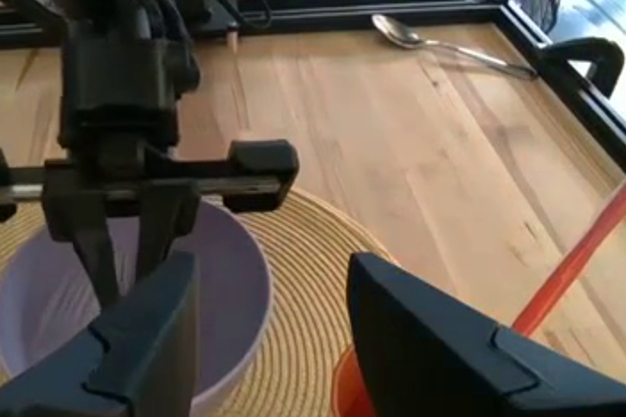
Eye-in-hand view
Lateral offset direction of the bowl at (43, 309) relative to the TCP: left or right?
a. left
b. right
a. left
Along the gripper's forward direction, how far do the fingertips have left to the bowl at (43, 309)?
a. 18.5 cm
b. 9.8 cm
a. 18.5 cm
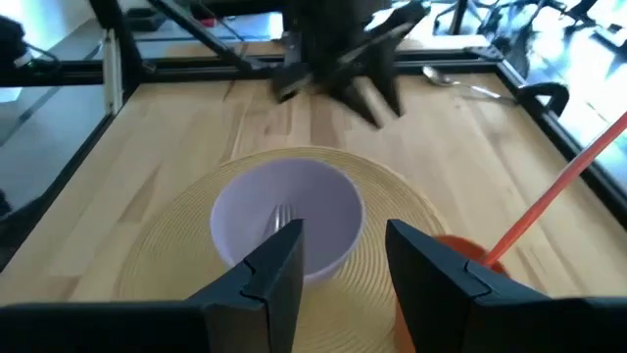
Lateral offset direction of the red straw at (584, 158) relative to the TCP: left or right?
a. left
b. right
b. right
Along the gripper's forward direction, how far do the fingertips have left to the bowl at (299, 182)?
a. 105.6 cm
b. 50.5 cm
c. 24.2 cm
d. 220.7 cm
c. 24.2 cm
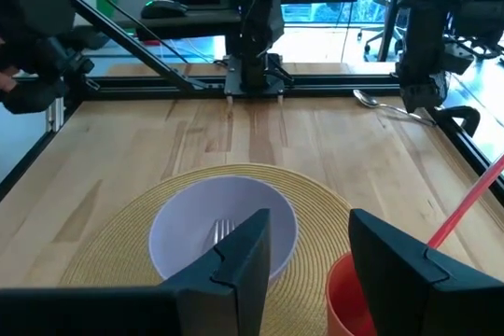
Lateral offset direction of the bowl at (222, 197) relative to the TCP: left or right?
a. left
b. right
a. left
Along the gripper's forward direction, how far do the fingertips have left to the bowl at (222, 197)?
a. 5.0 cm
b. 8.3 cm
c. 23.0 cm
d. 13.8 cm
c. 23.0 cm
